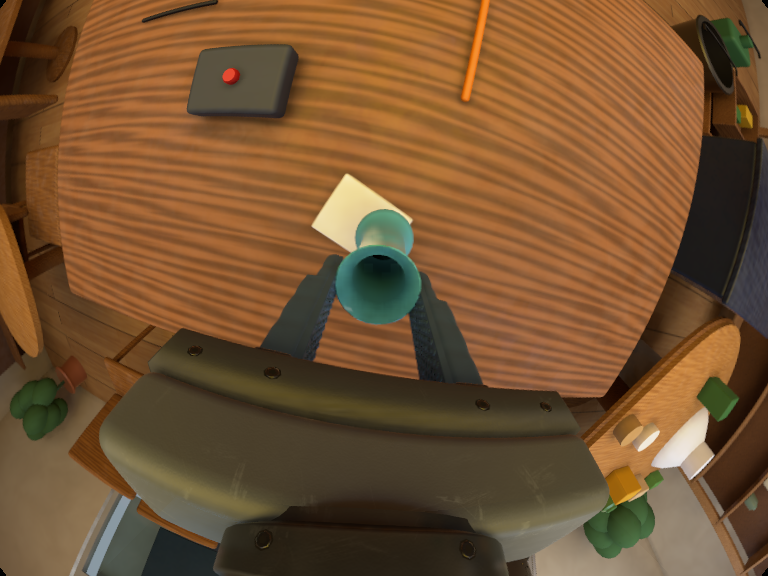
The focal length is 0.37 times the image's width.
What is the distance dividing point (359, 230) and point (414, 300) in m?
0.133

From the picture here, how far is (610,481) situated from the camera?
0.799 metres

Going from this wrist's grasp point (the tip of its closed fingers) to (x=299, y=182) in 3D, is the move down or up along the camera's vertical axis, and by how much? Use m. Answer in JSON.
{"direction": "up", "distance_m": 0.122}

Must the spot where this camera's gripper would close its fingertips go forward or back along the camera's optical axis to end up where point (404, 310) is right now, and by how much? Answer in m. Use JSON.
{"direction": "back", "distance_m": 0.030}

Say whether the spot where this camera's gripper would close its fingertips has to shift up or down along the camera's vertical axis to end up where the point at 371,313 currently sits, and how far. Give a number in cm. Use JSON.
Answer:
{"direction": "down", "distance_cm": 2.3}

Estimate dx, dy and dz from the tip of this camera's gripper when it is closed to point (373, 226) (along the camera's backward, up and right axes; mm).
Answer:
(-49, 49, -3)

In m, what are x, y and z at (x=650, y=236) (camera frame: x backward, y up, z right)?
(-0.346, 0.091, 0.473)

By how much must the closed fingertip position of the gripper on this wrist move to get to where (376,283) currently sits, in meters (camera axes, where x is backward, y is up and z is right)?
(-0.013, -0.004, 0.000)

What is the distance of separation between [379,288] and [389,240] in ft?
0.120

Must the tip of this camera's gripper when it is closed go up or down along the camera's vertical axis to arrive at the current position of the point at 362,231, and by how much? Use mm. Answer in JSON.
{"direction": "up", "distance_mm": 48}

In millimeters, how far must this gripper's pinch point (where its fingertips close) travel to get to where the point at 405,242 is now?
82

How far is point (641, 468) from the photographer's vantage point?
89.9cm

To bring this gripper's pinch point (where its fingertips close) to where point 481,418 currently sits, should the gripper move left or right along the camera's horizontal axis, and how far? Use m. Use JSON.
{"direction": "right", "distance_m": 0.032}

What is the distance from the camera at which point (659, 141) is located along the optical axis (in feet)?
0.909

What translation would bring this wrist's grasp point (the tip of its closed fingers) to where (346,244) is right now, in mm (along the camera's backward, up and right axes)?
(-143, 47, -41)

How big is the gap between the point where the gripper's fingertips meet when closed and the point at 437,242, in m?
0.174

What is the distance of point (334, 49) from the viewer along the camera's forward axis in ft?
0.842

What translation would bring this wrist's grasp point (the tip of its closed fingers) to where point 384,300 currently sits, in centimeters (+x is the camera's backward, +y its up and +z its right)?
(1.6, -1.5, 0.6)

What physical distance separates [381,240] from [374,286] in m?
0.037

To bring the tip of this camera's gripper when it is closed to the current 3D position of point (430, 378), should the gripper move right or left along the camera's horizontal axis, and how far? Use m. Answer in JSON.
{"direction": "right", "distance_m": 0.025}
